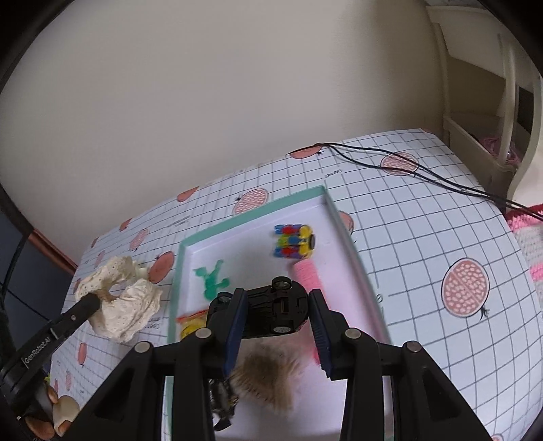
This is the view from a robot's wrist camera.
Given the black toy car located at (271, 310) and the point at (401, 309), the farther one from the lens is the point at (401, 309).
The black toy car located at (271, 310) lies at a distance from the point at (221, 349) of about 4.9cm.
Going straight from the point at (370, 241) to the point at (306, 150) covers 24.4cm.
